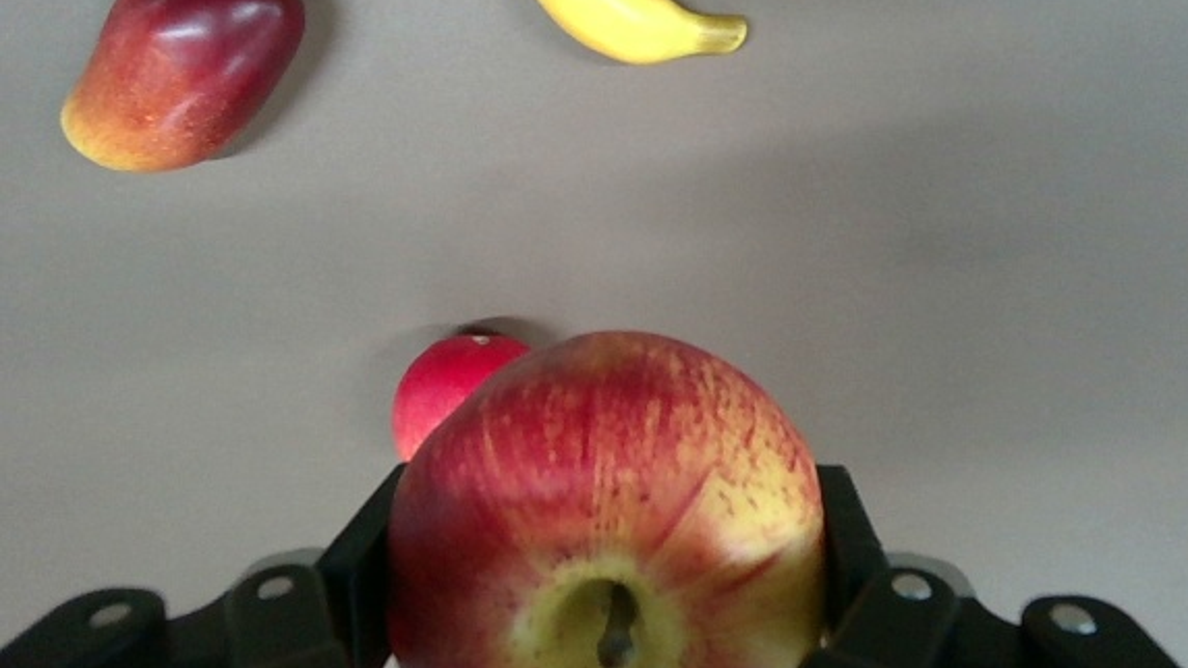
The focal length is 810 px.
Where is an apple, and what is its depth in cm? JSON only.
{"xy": [606, 530], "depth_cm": 11.7}
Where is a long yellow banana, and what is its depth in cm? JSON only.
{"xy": [606, 5], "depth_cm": 34.3}
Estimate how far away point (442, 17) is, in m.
0.376
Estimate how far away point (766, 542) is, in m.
0.119
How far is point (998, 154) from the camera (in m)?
0.401
